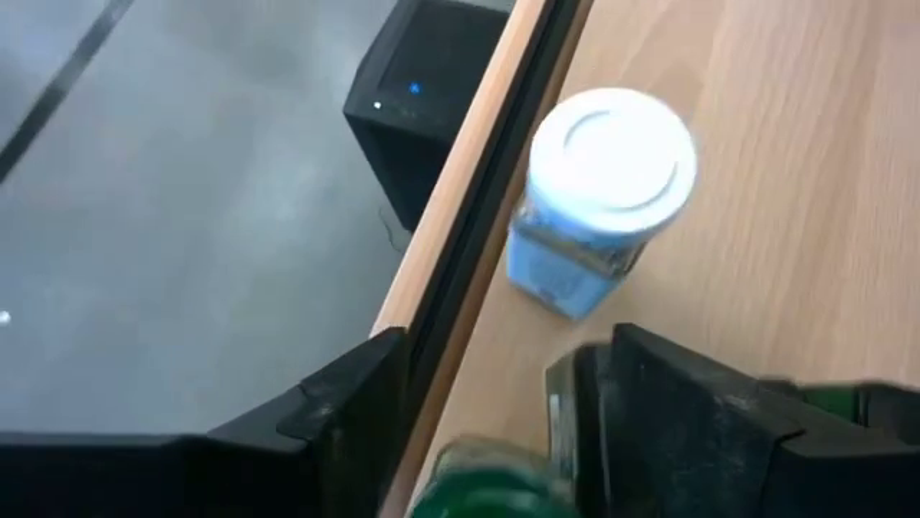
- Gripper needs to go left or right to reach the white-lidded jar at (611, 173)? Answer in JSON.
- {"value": "right"}
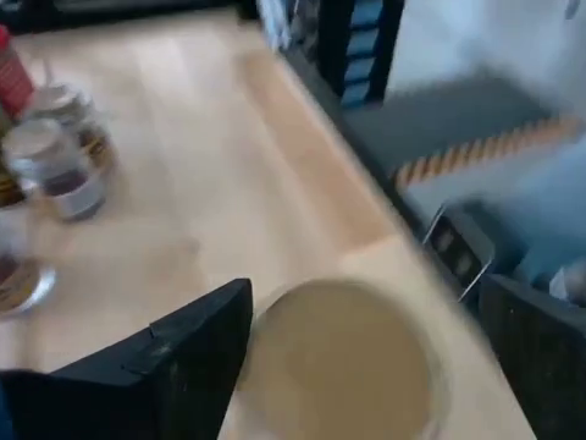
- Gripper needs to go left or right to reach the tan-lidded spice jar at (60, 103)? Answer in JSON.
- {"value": "left"}
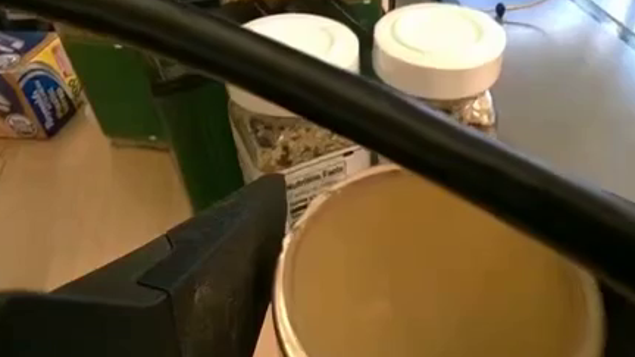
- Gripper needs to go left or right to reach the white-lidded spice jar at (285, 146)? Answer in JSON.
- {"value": "left"}
